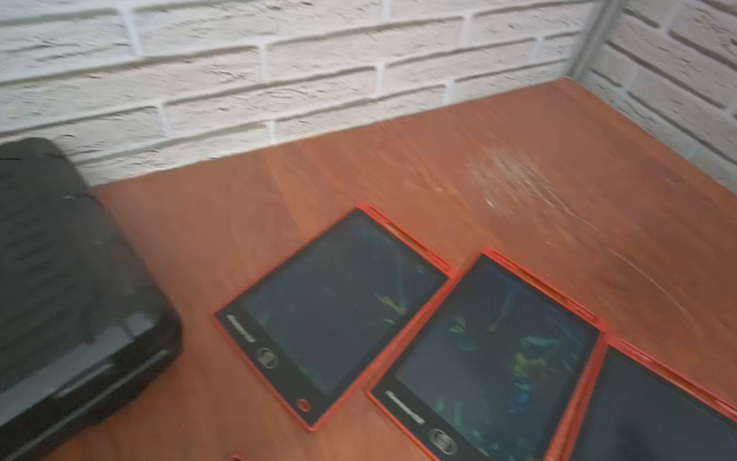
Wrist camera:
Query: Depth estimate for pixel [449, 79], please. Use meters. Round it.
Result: about 0.62 m
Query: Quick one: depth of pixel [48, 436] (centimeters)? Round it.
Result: about 23 cm
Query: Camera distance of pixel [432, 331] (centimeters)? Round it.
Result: about 35 cm
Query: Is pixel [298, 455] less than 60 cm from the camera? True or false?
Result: true
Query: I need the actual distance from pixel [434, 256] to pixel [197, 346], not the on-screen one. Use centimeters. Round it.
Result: about 26 cm
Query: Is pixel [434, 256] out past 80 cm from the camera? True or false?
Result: false
